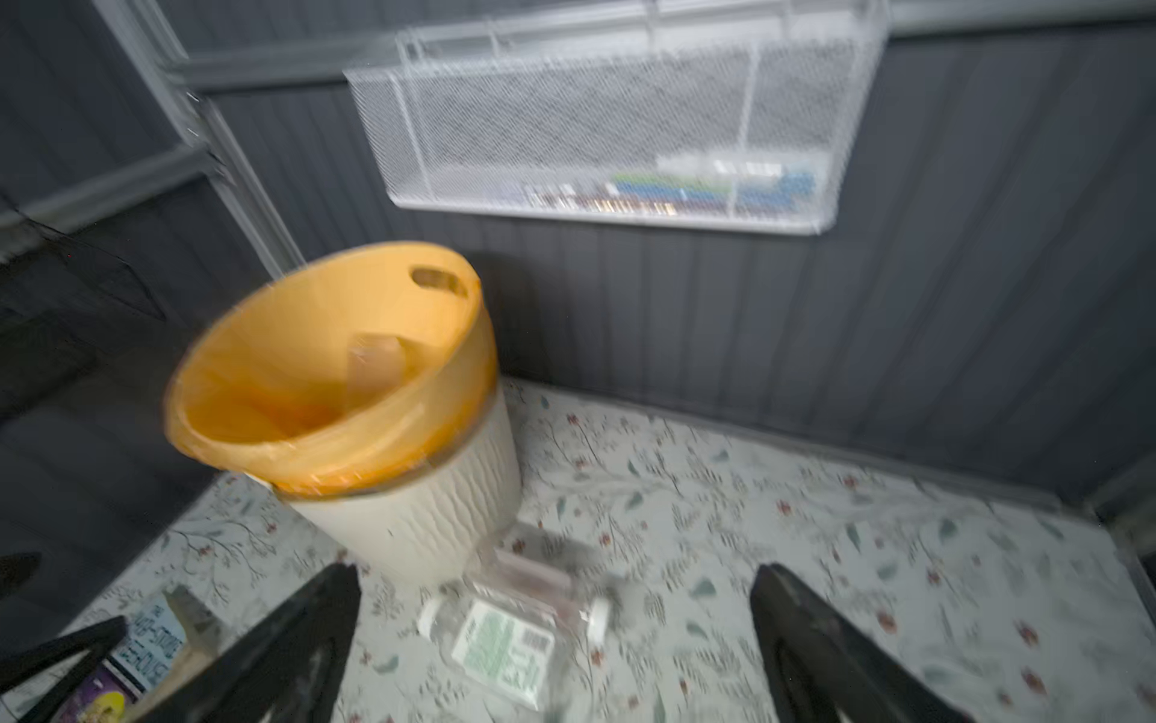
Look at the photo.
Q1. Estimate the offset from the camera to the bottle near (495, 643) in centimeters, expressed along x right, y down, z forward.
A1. -6.3, 26.5, 39.8

